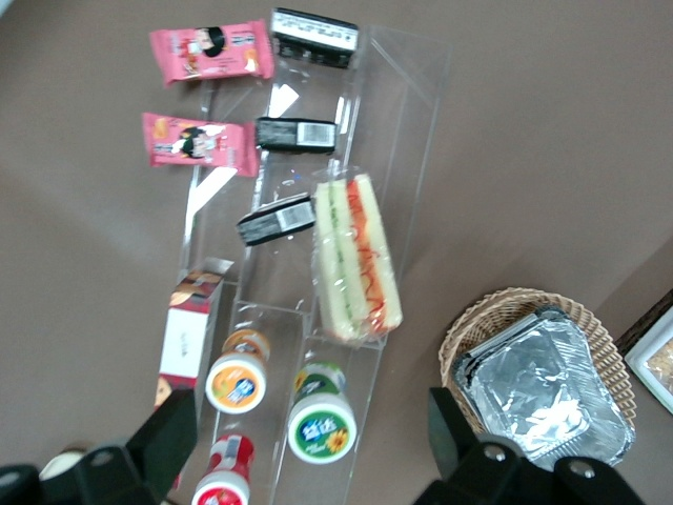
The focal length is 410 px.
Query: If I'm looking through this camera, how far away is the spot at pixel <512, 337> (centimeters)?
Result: Maybe 48.9 cm.
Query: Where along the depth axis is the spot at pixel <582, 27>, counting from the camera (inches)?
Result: That's 19.6 in.
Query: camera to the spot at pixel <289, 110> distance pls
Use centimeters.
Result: About 49.6 cm.
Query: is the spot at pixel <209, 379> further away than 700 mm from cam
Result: no
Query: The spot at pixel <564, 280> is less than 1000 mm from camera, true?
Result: yes
